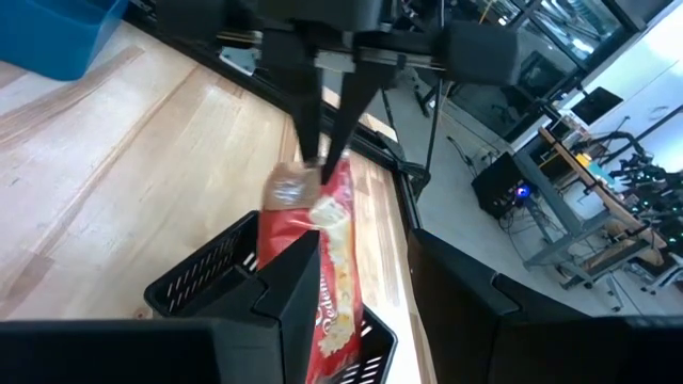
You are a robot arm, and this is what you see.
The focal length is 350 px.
Should the TCP slide left or right to align with the popcorn bag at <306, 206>?

left

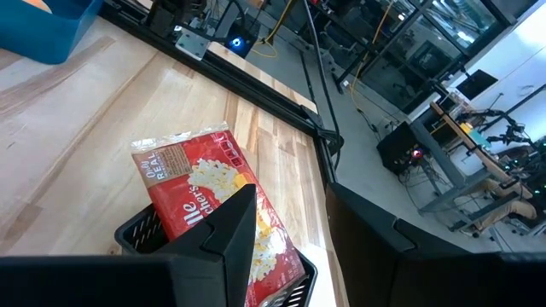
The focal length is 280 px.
Should the TCP slide left or right to align with the basket at <141, 237>?

left

